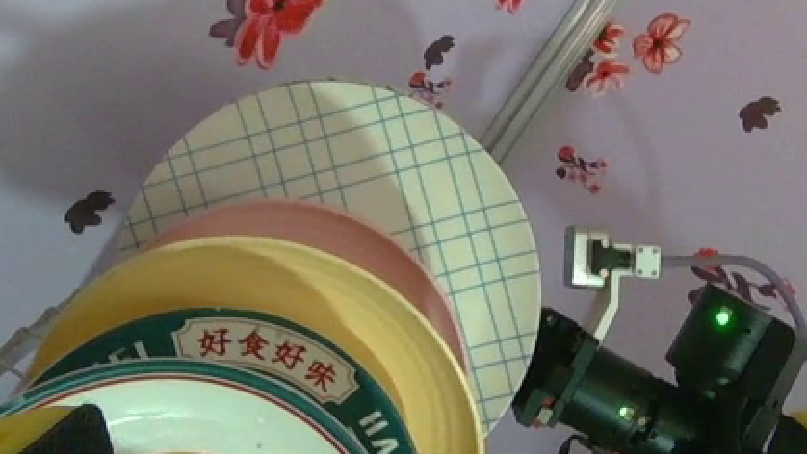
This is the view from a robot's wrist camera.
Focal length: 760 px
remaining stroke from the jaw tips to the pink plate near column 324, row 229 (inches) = 8.5
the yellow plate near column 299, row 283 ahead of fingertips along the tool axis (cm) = 18.8
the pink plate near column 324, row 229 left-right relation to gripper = left
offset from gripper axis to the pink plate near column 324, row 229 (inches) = 2.1 to the left / 4.8 down
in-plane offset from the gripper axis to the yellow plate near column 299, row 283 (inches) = 2.4 to the left / 5.1 down
